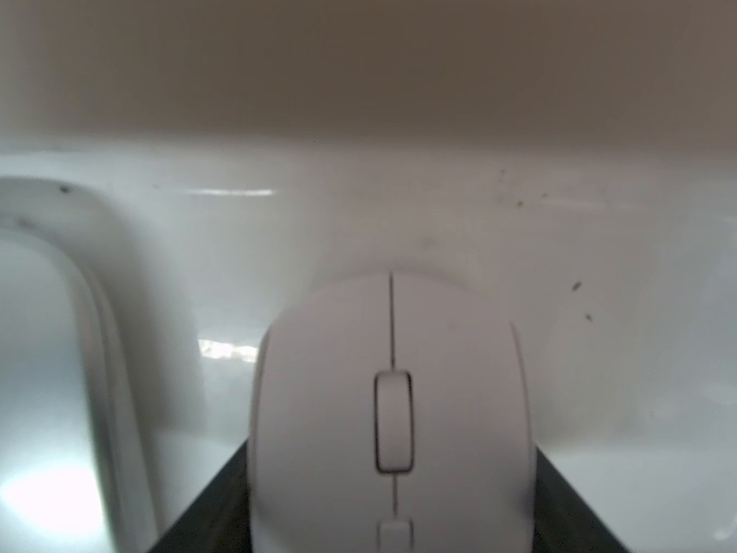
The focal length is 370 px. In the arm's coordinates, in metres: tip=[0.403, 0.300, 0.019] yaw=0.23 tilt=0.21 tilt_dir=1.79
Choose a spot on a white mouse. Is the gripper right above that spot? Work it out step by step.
White mouse: pixel (393, 416)
Going straight down, the gripper lands at: (393, 449)
Offset right in the picture ≈ 0.000 m
Offset up in the picture ≈ 0.026 m
Picture right, in the arm's axes = (cos(yaw), sin(yaw)) = (cos(0.23), sin(0.23)) = (0.974, 0.228)
Picture up, in the arm's axes = (-sin(yaw), cos(yaw)) = (-0.228, 0.974)
Move = offset right × picture right + offset up × picture up = 0.000 × (0.974, 0.228) + 0.026 × (-0.228, 0.974) = (-0.006, 0.025) m
Target = tip + move = (0.403, 0.300) + (-0.006, 0.025) = (0.397, 0.325) m
Distance to move = √((-0.006)² + 0.025²) = 0.026 m
Lined up (within 0.02 m)? 0.026 ≥ 0.02, so no
